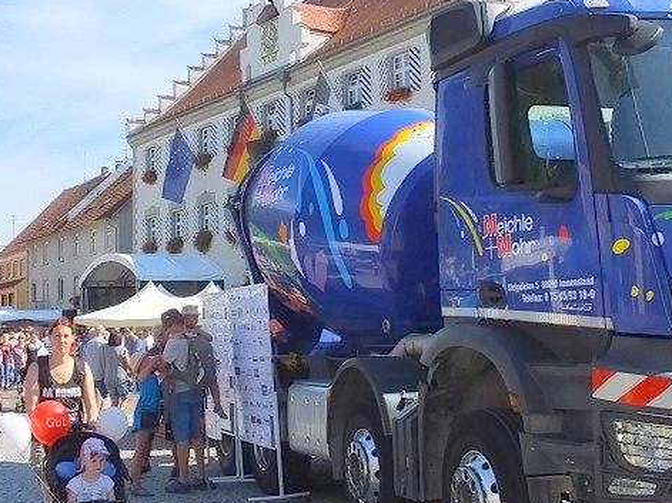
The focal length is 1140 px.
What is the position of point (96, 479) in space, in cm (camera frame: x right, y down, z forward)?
(-145, 138, 678)

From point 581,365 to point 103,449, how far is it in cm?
289

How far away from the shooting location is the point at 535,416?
235 inches

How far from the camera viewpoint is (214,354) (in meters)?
11.6

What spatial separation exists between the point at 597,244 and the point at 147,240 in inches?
1577

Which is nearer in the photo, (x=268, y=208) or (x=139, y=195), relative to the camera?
(x=268, y=208)

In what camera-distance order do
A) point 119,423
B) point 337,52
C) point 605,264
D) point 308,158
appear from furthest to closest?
point 337,52 > point 308,158 > point 119,423 > point 605,264

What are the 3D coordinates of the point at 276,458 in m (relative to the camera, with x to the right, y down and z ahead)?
(-0.57, 1.93, 10.64)

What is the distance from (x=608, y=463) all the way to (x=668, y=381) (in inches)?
19.1

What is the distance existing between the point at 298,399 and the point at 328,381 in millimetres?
462

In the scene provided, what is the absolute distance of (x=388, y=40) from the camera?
33.9 metres

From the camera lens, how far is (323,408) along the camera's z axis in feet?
31.1

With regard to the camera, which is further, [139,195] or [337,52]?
[139,195]

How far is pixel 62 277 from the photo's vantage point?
193ft

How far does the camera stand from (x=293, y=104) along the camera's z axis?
126 ft

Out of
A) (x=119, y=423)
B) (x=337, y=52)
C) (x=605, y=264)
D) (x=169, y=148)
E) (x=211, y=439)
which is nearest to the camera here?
(x=605, y=264)

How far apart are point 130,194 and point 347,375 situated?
146ft

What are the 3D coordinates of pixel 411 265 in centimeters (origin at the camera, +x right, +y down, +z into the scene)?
(55, 10, 851)

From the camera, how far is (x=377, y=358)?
8.43 metres

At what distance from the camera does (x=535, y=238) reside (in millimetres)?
6276

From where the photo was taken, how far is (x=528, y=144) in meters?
6.30

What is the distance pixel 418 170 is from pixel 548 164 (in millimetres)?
2424

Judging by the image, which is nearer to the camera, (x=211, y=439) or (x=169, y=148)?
(x=211, y=439)
